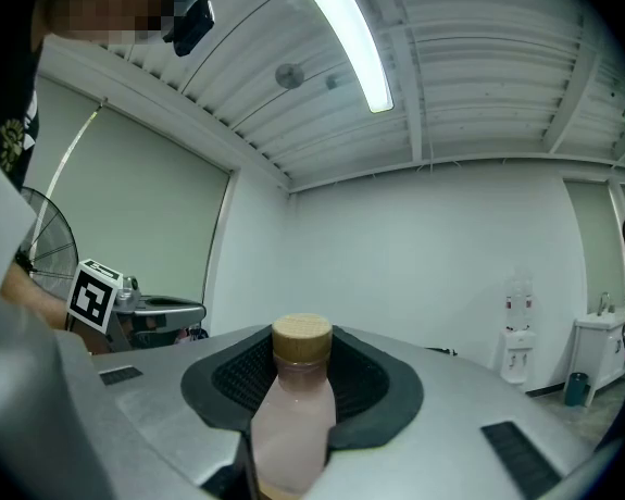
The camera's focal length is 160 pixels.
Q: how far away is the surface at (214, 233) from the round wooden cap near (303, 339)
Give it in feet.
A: Approximately 7 feet
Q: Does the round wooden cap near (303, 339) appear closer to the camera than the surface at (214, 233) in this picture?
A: Yep
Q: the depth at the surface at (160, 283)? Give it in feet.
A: Approximately 4 feet
